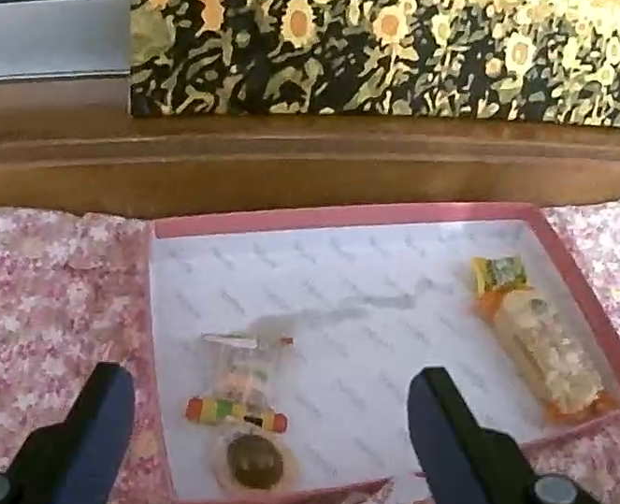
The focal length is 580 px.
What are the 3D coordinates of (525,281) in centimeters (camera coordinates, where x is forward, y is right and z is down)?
(37.3, 14.7, 2.1)

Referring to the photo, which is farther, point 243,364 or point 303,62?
point 303,62

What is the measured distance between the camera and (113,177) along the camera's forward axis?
33.1cm

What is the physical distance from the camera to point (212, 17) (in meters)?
0.319

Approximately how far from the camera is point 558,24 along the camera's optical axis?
385 millimetres

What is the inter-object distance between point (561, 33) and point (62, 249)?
1.269 feet

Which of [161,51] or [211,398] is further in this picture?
[161,51]

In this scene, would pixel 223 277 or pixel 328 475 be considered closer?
pixel 328 475

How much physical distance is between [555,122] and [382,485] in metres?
0.328

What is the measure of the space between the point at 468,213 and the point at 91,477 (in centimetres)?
35.5

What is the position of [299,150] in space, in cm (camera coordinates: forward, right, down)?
(35.9, -0.6, -6.4)

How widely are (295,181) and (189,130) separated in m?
0.075

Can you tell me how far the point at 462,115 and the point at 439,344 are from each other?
17.4 cm

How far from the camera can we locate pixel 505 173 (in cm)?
41.1

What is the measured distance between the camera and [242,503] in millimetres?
238

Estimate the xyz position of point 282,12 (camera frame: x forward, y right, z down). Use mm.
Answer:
(329, -15, -146)

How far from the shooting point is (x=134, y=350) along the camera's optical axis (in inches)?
11.97

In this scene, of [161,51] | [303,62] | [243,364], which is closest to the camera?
[243,364]

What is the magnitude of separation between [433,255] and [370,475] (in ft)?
0.545

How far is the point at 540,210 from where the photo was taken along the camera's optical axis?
403 millimetres

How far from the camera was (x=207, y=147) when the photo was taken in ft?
1.129

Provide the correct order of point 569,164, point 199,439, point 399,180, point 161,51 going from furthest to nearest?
point 569,164
point 399,180
point 161,51
point 199,439

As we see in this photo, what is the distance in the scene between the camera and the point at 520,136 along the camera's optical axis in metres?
0.417
